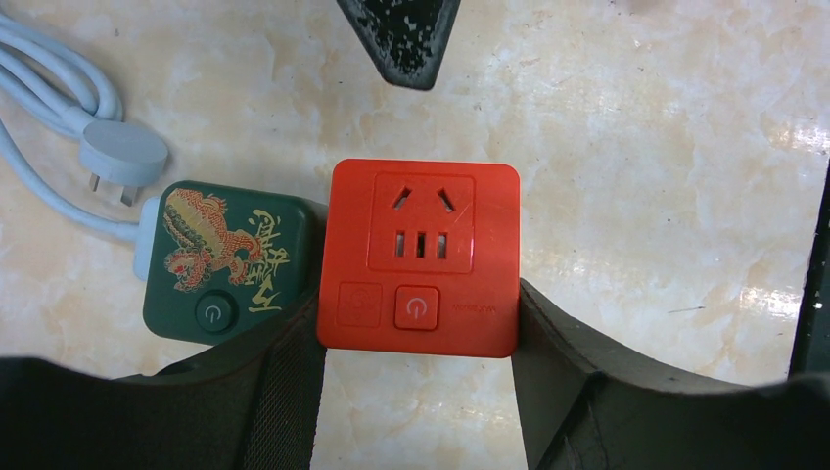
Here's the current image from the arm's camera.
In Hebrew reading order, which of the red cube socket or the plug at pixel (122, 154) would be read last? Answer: the plug
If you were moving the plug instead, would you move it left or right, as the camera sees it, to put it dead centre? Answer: right
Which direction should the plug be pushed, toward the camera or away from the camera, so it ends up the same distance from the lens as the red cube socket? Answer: toward the camera
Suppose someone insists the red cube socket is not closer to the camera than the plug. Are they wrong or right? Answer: wrong
